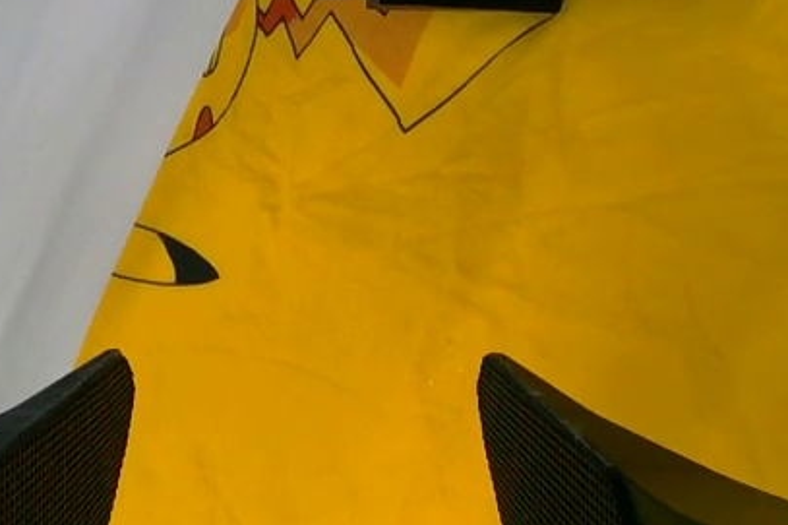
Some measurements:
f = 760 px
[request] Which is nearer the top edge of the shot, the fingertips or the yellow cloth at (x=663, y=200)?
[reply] the yellow cloth at (x=663, y=200)
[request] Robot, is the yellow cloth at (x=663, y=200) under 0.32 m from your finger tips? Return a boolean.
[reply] true
